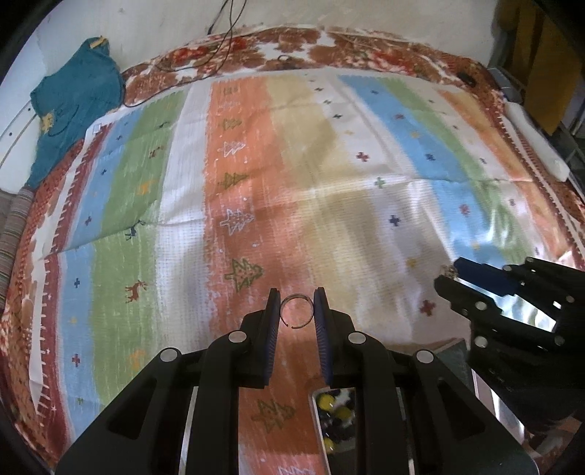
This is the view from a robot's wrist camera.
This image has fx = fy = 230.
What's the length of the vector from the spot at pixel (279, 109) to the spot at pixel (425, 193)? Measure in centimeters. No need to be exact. 29 cm.
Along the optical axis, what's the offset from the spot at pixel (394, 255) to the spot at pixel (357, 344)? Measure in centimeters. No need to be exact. -17 cm.
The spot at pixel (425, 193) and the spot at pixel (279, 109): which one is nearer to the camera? The spot at pixel (425, 193).
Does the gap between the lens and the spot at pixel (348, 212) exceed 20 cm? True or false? True.
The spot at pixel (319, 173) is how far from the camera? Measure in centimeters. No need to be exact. 29 cm.
